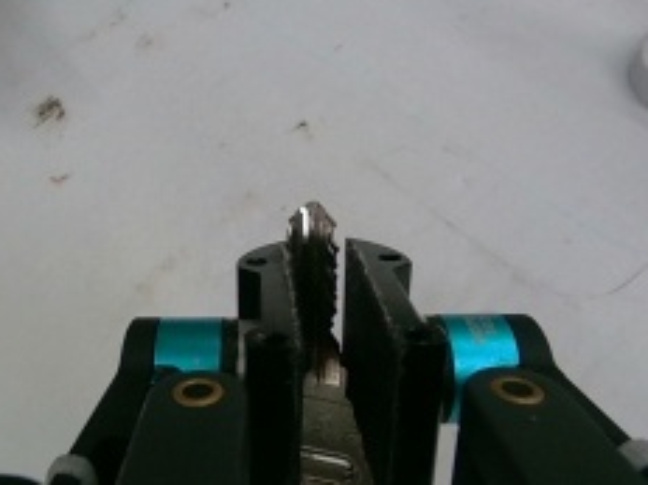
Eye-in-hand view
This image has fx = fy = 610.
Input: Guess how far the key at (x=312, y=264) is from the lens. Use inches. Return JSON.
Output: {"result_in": 4.6}
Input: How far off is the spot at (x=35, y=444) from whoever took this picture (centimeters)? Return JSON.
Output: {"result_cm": 25.1}
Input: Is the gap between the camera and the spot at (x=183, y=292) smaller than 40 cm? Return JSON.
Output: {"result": true}
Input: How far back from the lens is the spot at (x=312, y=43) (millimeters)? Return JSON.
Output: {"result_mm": 355}
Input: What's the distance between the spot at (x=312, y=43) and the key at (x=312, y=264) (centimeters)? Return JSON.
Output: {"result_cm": 26.6}
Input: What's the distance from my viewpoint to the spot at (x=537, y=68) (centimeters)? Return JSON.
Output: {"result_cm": 32.5}
